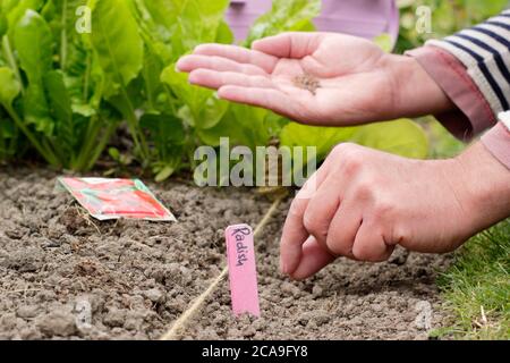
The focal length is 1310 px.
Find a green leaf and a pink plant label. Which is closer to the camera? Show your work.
Green leaf: at (35, 67), depth ≈ 136.0 cm
Pink plant label: at (243, 270), depth ≈ 104.5 cm
Comparison: 104.5 < 136.0
Closer: pink plant label
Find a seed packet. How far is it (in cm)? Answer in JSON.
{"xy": [117, 199], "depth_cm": 119.6}
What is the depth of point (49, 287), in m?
1.043
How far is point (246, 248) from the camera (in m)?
1.039
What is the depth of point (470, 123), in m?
1.329
